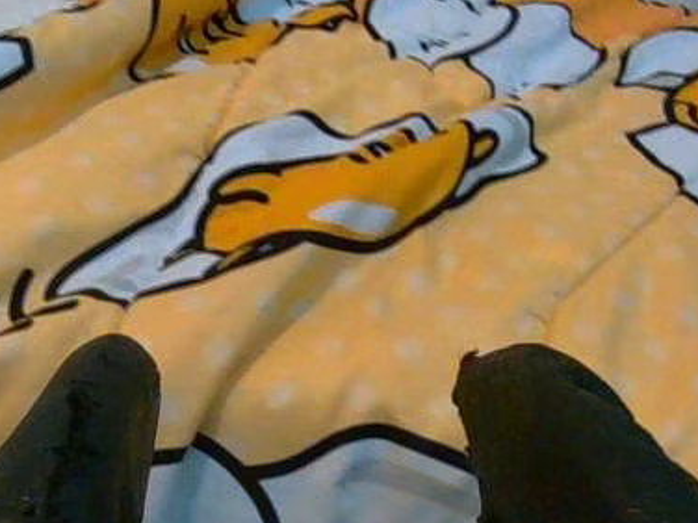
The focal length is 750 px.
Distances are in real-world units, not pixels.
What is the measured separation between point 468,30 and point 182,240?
0.293m

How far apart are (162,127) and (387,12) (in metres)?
0.236

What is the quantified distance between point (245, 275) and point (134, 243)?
67 mm

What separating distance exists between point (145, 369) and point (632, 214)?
32.7cm

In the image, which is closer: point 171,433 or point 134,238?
point 171,433

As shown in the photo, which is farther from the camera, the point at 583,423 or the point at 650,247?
the point at 650,247

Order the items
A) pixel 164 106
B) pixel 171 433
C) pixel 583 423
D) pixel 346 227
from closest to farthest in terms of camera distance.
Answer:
pixel 583 423 < pixel 171 433 < pixel 346 227 < pixel 164 106

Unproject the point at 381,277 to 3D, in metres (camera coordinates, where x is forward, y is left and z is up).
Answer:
(0.314, -0.013, -0.007)

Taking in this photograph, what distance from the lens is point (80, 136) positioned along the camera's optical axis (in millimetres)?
357

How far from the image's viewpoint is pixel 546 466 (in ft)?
0.263

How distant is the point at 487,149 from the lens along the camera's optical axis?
1.276ft

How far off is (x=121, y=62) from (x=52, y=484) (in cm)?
39.7

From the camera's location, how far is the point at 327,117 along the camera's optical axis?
41.8cm

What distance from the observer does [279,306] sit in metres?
0.291

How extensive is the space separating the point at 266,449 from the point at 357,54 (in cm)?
30.2

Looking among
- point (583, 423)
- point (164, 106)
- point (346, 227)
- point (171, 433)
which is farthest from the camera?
point (164, 106)

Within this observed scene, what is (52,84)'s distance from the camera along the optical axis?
38.2 cm

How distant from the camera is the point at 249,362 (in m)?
0.278

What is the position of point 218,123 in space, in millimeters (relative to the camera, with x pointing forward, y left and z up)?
(396, 70, 73)

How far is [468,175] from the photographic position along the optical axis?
37.6 cm

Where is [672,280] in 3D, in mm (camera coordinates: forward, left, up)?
(341, -138, -9)

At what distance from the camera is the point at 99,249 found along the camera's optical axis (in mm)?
319

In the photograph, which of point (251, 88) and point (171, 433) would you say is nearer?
point (171, 433)
